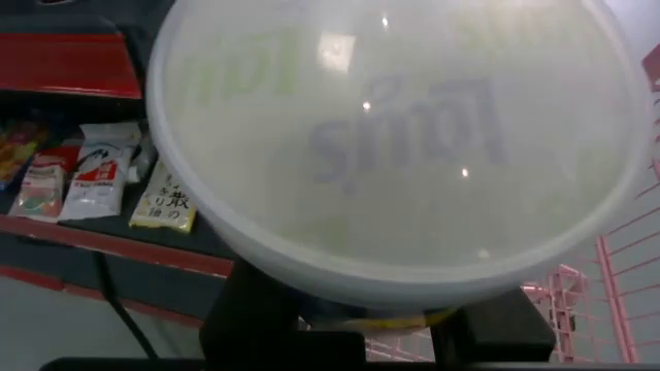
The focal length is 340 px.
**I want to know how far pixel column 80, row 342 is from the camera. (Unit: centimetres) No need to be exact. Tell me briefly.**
The distance from the camera to pixel column 80, row 342 is 103 centimeters.

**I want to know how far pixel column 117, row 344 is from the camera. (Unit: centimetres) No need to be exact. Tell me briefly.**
The distance from the camera to pixel column 117, row 344 is 101 centimeters.

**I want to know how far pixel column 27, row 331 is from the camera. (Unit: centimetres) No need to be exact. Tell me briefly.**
The distance from the camera to pixel column 27, row 331 is 108 centimeters.

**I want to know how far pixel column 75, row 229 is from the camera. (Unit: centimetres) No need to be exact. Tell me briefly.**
The distance from the camera to pixel column 75, row 229 is 65 centimeters.

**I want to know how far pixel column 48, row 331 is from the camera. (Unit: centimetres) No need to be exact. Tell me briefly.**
The distance from the camera to pixel column 48, row 331 is 107 centimeters.

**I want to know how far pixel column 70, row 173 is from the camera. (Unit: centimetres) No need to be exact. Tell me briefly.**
The distance from the camera to pixel column 70, row 173 is 70 centimeters.

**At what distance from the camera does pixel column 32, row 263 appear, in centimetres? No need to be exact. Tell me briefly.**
In this image, the depth of pixel column 32, row 263 is roughly 110 centimeters.

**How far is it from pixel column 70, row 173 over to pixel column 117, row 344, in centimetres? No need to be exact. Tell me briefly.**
The estimated distance from pixel column 117, row 344 to pixel column 70, row 173 is 60 centimeters.

